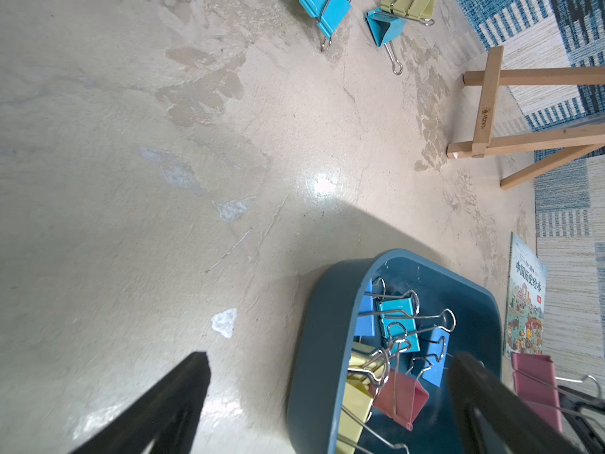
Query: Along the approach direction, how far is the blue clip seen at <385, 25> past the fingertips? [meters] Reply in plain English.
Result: Counting only the direction the gripper points, the blue clip seen at <385, 25> is ahead of the jaw tips by 0.272 m.
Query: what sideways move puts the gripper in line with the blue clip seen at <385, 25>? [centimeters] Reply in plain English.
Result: Seen from the wrist camera, the blue clip seen at <385, 25> is offset from the fingertips by 5.8 cm to the right.
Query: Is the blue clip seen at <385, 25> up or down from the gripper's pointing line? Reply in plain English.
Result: In the gripper's own frame, pointing straight at the blue clip seen at <385, 25> requires the gripper to move up.
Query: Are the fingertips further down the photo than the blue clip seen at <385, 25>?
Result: Yes.
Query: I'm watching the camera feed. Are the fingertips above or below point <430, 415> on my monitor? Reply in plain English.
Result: The fingertips appear above point <430, 415> in the 2D image.
